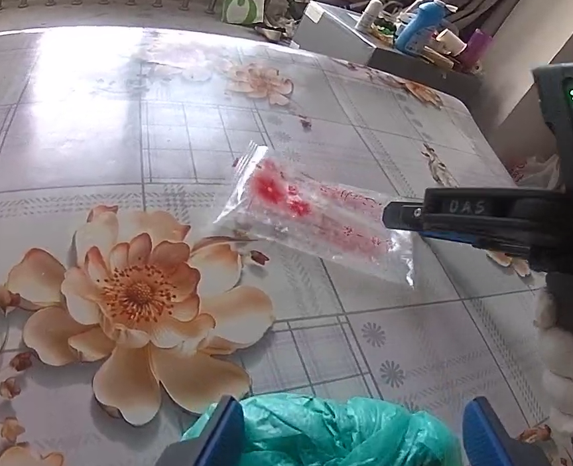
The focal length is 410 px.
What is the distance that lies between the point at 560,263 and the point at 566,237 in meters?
0.02

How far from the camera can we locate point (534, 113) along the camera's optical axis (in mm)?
1310

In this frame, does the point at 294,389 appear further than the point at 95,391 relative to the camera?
Yes

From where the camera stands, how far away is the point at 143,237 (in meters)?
0.21

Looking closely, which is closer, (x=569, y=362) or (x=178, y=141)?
(x=569, y=362)

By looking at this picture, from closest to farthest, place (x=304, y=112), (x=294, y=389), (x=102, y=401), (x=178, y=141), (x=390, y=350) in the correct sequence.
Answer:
(x=102, y=401) < (x=294, y=389) < (x=390, y=350) < (x=178, y=141) < (x=304, y=112)

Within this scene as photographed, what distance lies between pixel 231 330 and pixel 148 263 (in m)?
0.06

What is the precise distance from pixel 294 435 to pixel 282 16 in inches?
90.98

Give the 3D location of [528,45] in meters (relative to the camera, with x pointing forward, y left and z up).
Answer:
(1.197, -0.834, 0.737)

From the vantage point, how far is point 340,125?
374 mm

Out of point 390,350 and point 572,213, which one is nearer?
point 572,213

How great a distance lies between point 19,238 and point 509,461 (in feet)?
0.75

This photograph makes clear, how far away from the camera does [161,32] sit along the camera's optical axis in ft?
1.28

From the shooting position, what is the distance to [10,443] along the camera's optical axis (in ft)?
0.39

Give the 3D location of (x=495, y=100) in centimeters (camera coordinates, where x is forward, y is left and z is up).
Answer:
(134.5, -75.5, 53.3)

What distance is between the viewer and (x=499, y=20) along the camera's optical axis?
1.29 metres

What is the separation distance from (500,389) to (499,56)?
1513 millimetres

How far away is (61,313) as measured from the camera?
16.4cm

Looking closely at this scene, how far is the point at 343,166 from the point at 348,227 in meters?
0.08

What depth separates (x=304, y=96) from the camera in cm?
39.0

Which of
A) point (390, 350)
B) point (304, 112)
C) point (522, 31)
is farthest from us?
point (522, 31)

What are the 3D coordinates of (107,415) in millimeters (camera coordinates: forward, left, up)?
(141, 75, -69)

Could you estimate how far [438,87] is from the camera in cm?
119.7
